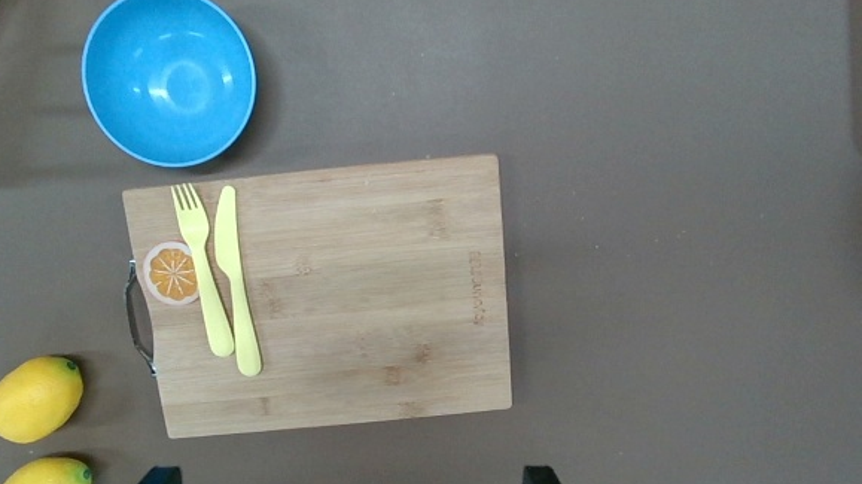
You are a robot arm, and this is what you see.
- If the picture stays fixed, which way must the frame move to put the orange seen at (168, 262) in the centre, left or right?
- Left
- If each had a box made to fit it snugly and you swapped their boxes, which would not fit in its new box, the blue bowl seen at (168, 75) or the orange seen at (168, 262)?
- The blue bowl
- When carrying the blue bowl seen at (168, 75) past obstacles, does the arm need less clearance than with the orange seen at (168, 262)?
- No
